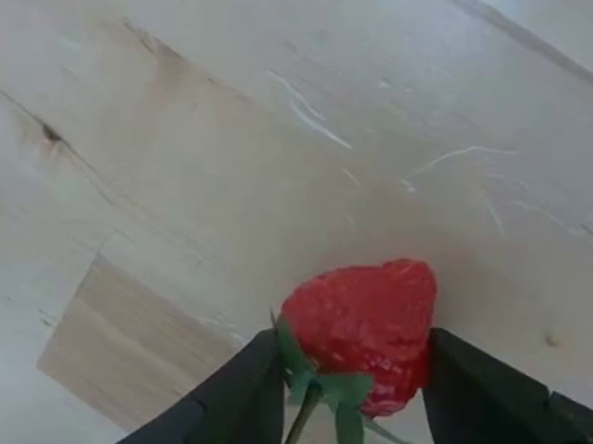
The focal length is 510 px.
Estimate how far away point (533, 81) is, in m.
0.104
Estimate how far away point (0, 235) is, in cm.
13.0
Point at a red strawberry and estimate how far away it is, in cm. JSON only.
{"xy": [359, 310], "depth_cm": 9.9}
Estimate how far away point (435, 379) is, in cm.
9.4
